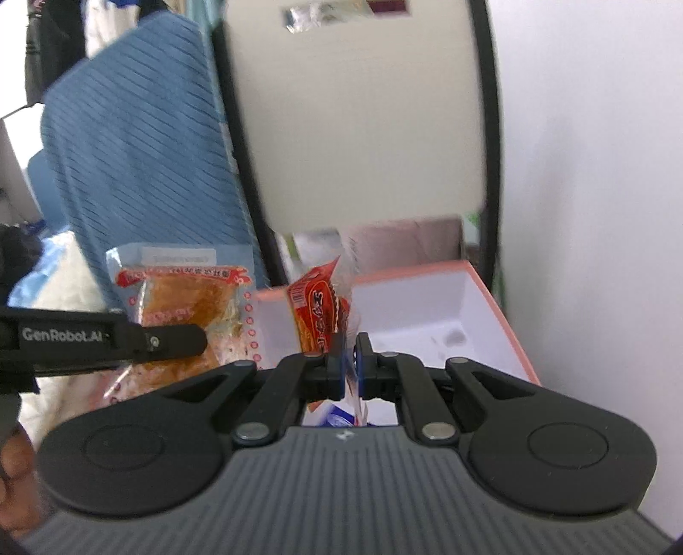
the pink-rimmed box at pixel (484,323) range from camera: 364 millimetres
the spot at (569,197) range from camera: 414 millimetres
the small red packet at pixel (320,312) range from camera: 149 millimetres
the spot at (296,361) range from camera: 92 millimetres
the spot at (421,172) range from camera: 368 millimetres
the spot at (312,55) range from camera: 308 millimetres
